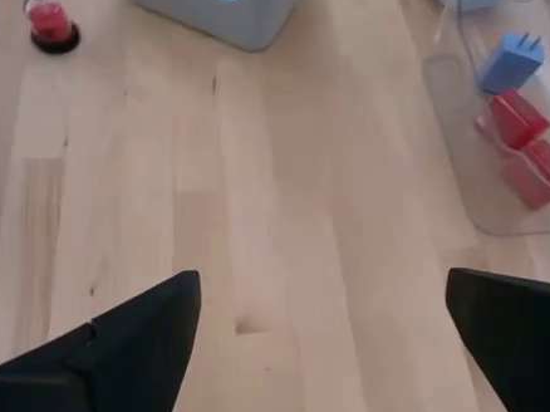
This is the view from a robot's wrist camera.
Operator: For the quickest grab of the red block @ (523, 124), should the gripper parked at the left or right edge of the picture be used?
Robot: right
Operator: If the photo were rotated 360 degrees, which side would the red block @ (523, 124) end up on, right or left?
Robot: right
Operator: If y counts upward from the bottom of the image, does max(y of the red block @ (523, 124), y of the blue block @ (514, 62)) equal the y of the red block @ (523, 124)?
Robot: no
